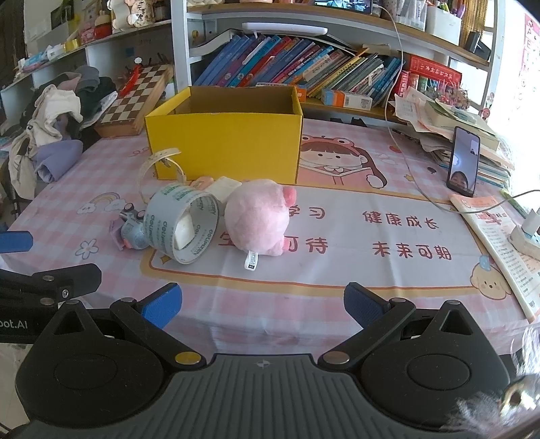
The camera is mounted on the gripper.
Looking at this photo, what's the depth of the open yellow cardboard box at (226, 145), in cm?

Somewhere near 36.2 cm.

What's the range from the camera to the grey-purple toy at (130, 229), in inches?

10.8 in or so.

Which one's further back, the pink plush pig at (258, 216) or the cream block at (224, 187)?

That's the cream block.

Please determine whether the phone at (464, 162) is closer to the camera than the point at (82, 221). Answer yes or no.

No.

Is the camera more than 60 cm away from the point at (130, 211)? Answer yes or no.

No.

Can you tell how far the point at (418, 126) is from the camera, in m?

0.470 m, roughly.

